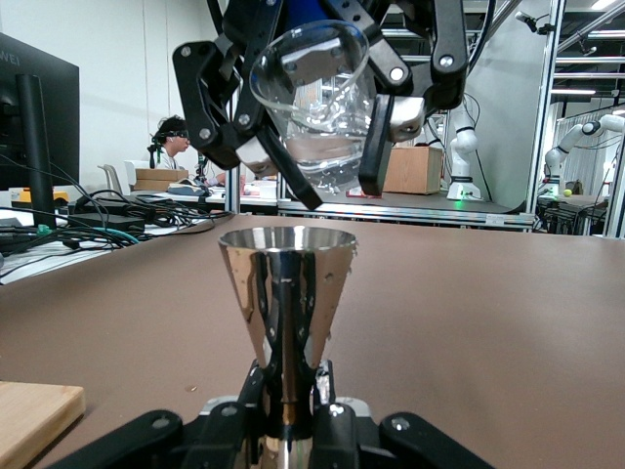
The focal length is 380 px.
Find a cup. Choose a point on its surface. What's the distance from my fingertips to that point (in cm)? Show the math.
Where the fingertips would meet: pixel (292, 381), depth ≈ 16.4 cm
Cup: pixel (311, 78), depth ≈ 19.4 cm
Forward = object depth - fingertip depth = 19.4 - 16.4 = 3.0 cm
Right of the fingertips ≈ 0.8 cm
Down from the fingertips ≈ -14.5 cm
Total distance = √(forward² + right² + down²) = √(3.0² + 0.8² + (-14.5)²) = 14.8 cm
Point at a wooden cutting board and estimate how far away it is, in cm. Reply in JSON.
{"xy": [35, 410], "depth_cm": 23.1}
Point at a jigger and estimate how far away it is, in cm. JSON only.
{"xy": [287, 271], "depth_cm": 10.3}
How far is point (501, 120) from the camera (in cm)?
224.2
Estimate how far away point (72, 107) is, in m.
0.996
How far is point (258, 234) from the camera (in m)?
0.137
